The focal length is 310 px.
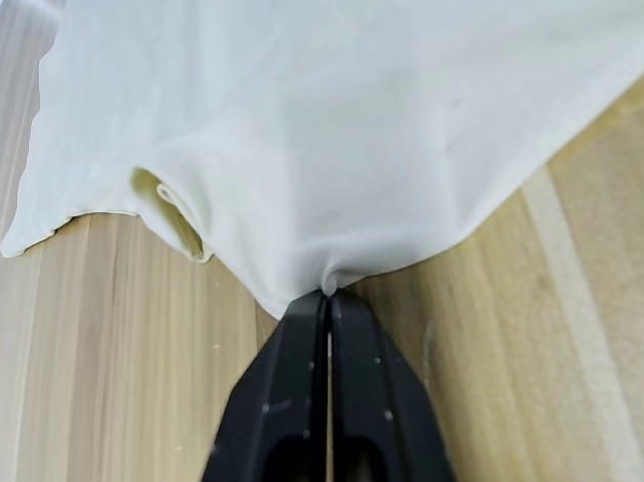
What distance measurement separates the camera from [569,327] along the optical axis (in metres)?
0.072

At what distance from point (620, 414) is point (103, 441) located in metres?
0.210

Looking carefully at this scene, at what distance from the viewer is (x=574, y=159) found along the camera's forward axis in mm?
78

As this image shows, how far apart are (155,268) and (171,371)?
0.174 feet

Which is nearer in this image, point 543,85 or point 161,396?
point 543,85

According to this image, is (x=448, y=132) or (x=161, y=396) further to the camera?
(x=161, y=396)

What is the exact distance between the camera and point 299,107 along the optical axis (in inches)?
4.32

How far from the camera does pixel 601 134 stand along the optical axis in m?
0.076

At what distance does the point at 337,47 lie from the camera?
105 mm

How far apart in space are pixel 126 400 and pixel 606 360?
7.44 inches

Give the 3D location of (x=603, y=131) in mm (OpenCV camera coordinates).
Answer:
(68, -26, 76)

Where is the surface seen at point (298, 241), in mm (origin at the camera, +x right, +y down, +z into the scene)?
(-7, 0, 98)

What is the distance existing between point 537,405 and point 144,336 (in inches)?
6.43

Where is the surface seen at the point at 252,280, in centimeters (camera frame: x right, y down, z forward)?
(-2.5, 1.4, 10.9)

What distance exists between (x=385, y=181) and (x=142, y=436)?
155 mm

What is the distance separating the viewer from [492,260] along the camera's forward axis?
0.082 metres

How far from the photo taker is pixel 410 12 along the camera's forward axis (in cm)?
9.5

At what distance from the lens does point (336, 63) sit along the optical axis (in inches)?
4.14

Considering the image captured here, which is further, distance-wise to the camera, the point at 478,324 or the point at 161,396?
the point at 161,396

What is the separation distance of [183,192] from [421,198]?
3.36 inches

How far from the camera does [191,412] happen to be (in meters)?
0.126
